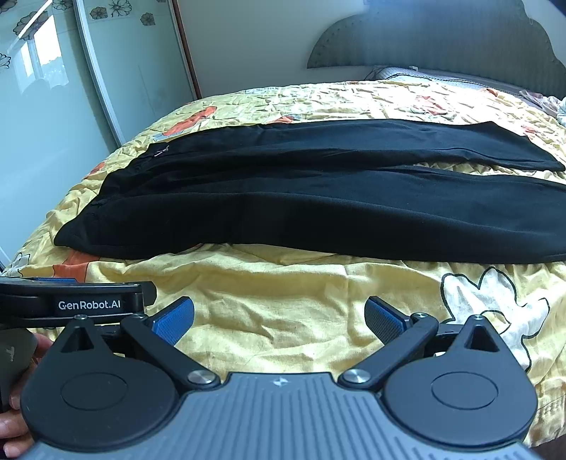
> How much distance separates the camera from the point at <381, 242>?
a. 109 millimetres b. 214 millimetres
b
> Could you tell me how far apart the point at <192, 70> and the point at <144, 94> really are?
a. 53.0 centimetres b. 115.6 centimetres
a
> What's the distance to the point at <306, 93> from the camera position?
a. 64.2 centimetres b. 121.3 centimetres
a
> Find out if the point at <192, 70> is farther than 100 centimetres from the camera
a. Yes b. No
a
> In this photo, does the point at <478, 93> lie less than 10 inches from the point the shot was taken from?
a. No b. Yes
a
